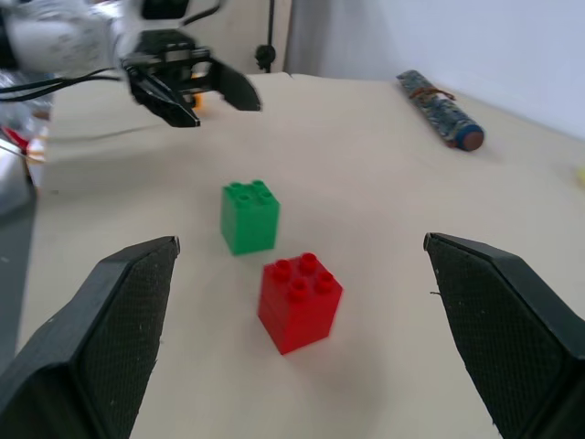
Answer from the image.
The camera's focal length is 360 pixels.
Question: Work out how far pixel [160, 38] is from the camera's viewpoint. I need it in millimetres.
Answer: Roughly 288 millimetres

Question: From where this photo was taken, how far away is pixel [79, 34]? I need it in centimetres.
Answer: Roughly 29.6 centimetres

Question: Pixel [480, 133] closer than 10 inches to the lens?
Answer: No

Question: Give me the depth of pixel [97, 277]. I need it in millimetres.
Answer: Roughly 71 millimetres

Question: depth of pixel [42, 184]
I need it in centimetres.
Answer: Roughly 29.8 centimetres

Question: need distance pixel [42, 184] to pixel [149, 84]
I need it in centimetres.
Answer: Roughly 12.7 centimetres

